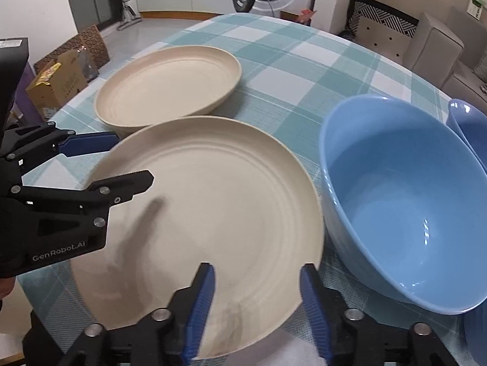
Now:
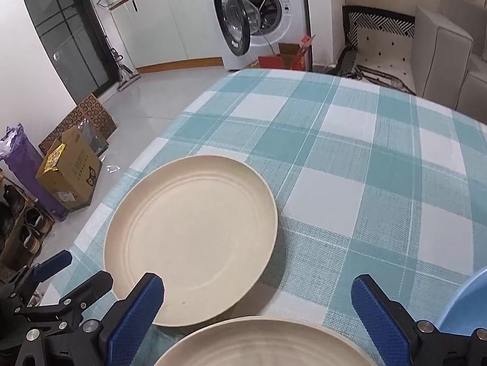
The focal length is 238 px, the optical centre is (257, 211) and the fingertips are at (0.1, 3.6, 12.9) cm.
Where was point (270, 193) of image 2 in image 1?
[240, 72]
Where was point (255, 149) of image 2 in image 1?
[235, 53]
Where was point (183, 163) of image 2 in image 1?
[176, 50]
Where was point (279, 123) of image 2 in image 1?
[258, 44]
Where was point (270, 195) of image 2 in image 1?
[240, 73]
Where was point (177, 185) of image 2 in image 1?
[168, 63]
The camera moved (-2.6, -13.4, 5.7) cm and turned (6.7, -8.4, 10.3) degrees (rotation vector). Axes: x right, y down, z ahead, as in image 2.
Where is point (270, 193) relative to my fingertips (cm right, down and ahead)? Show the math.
In image 1: (240, 72)
Lens distortion: too large to triangulate
Depth ≈ 22.8 cm
Right of the camera = (x − centre x) × depth ÷ focal length = (270 − 257) × 22.8 ÷ 238 = 1.2 cm
Down from the camera = (y − centre y) × depth ÷ focal length = (193 − 211) × 22.8 ÷ 238 = -1.7 cm
Offset = (right, down, depth) − fingertips = (1.2, -1.7, 22.8) − (0.1, 3.6, 12.9) = (1.1, -5.3, 9.9) cm
Is that point where the fingertips would close? no
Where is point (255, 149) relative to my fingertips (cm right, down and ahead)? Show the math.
In image 1: (235, 53)
Lens distortion: too large to triangulate
Depth ≈ 30.7 cm
Right of the camera = (x − centre x) × depth ÷ focal length = (255 − 257) × 30.7 ÷ 238 = -0.3 cm
Down from the camera = (y − centre y) × depth ÷ focal length = (149 − 211) × 30.7 ÷ 238 = -8.0 cm
Offset = (right, down, depth) − fingertips = (-0.3, -8.0, 30.7) − (0.1, 3.6, 12.9) = (-0.4, -11.6, 17.8) cm
Is that point where the fingertips would close? no
